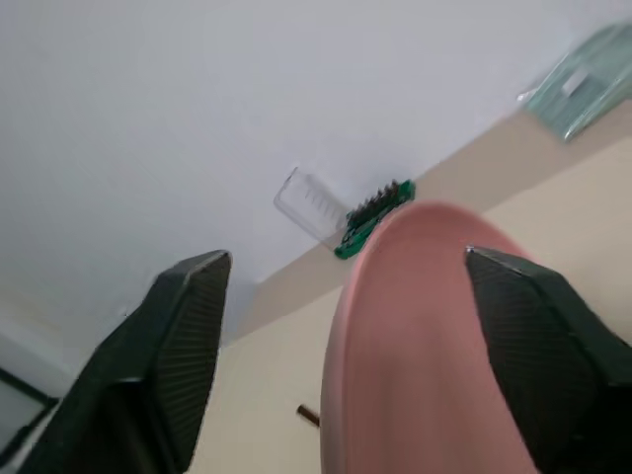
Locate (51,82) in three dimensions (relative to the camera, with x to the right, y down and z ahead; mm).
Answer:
(-522, -309, 778)

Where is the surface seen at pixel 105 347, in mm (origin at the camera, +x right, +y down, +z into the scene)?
(-32, 17, 60)

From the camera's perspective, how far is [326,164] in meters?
0.729

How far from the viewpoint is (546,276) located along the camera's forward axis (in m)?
0.073

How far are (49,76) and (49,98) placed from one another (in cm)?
4.4

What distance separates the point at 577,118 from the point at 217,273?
47.4cm

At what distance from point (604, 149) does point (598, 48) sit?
17.1 cm

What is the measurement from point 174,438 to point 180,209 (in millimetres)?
865

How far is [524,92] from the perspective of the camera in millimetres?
549

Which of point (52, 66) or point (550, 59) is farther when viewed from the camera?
point (52, 66)

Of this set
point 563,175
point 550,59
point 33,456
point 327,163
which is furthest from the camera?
point 327,163

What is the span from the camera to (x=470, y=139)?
61.4 centimetres

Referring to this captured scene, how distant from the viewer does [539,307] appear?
0.068 metres

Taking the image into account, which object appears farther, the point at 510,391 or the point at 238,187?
the point at 238,187

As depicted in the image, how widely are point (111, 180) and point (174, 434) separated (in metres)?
0.931

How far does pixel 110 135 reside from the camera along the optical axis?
0.807 metres

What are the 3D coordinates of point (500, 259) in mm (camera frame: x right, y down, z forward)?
(42, 5, 85)

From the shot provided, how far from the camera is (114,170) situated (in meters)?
0.855

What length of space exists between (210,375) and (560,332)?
0.217 feet

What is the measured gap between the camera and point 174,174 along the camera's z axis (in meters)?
0.824

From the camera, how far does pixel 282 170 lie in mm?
759

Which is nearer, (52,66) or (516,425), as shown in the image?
(516,425)

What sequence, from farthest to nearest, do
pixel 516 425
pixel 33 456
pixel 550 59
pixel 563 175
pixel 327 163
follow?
pixel 327 163 → pixel 550 59 → pixel 563 175 → pixel 516 425 → pixel 33 456
